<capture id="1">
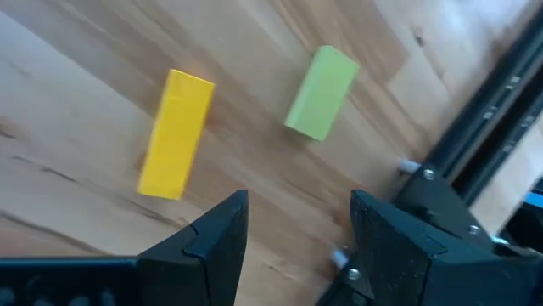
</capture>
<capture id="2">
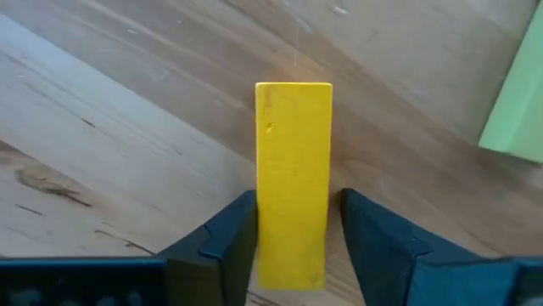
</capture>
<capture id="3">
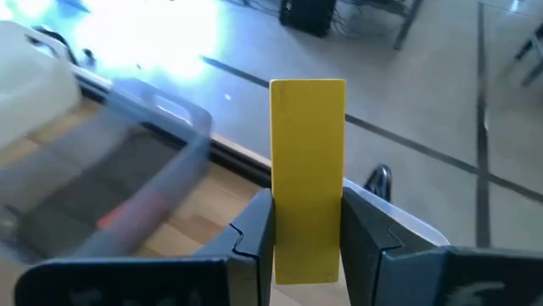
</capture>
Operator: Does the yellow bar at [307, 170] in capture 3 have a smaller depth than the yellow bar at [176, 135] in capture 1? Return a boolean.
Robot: True
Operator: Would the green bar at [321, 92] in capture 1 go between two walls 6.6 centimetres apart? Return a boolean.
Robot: True
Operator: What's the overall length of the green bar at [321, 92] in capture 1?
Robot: Approx. 6.3 centimetres
